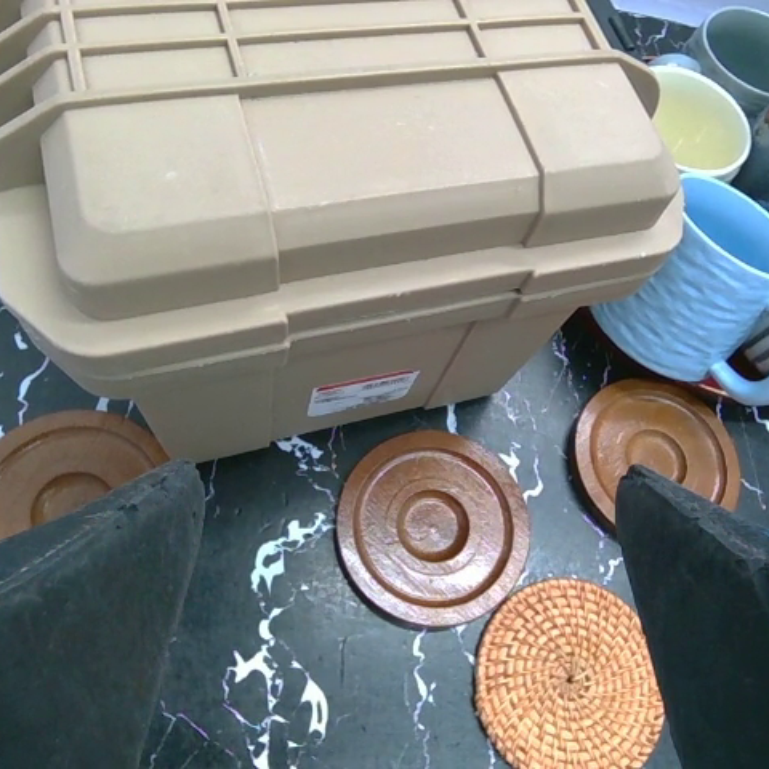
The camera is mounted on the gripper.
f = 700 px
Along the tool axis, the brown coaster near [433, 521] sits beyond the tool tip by 112 millimeters.
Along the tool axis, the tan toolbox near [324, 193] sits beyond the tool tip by 96 millimeters.
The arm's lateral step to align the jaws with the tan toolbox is 26 millimeters left.
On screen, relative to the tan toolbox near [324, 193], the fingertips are lower.
